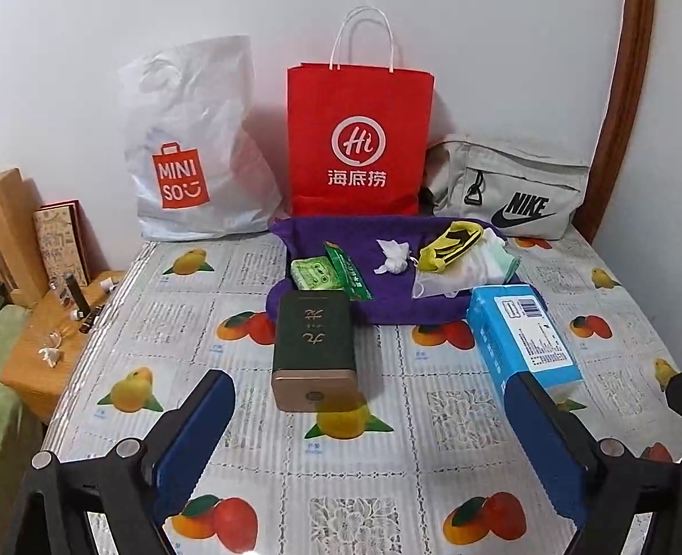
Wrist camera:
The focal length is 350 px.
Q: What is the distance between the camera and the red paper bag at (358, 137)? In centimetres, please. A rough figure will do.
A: 53 centimetres
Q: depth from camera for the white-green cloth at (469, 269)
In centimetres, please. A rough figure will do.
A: 46 centimetres
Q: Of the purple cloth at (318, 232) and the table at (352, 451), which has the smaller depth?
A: the table
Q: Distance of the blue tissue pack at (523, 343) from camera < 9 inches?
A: nope
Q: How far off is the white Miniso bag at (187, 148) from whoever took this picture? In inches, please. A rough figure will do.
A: 17 inches
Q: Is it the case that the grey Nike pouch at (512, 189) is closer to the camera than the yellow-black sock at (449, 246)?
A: nope
